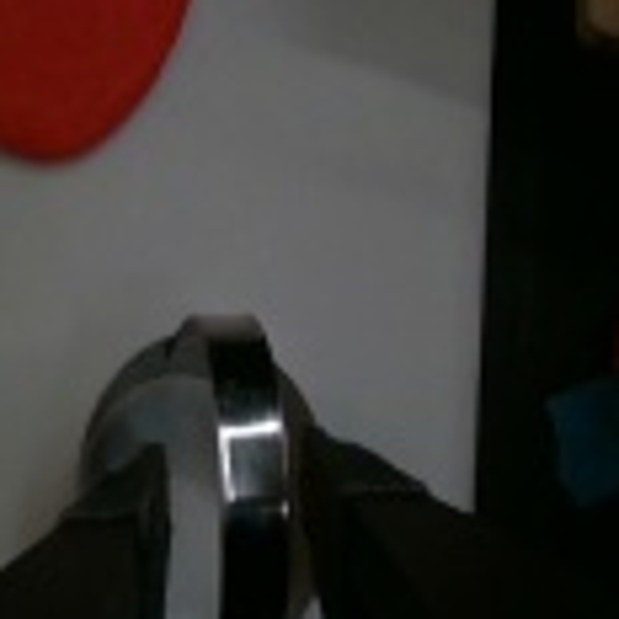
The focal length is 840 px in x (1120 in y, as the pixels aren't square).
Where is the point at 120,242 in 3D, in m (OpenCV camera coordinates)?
(-0.049, -0.013, 0.211)

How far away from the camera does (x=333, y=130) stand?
0.23m

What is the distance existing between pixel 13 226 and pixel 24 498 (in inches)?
2.03

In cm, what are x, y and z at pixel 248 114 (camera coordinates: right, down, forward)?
(-1.7, -3.9, 22.8)

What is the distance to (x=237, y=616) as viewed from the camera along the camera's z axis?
0.14 metres

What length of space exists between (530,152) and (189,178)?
98 millimetres

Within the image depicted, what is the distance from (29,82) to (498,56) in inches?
5.26

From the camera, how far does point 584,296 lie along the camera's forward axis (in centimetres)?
24.4

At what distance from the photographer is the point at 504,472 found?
226 mm

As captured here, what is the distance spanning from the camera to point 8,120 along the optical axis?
20.2cm

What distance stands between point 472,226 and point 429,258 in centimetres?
1.5

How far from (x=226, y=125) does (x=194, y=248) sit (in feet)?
0.09

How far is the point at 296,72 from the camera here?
0.23 metres

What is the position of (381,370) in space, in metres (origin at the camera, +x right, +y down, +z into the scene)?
(0.018, 0.012, 0.224)

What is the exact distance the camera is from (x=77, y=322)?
204 millimetres

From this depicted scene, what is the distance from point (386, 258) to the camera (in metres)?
0.23

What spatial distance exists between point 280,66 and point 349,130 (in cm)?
2.3

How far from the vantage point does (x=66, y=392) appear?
0.656 ft
